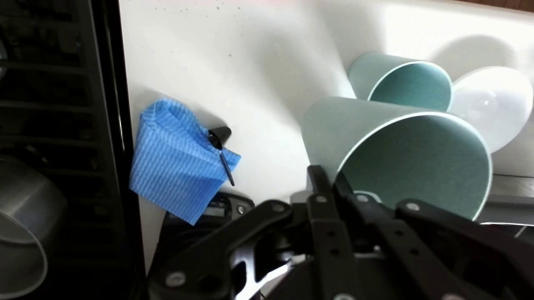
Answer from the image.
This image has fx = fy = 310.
Operator: Is the blue cloth seen at (178, 176) too wide to go between the gripper's fingers at their full opening of 0.06 metres? Format: JSON
Robot: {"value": true}
Operator: In terms of the image's left and right, which way does the white bowl seen at (492, 91) go to reach the blue cloth seen at (178, 176)? Format: JSON
Robot: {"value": "left"}
Operator: In the camera image, is the blue cloth seen at (178, 176) up or down from the white bowl seen at (492, 91)? Format: JSON
Robot: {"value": "down"}
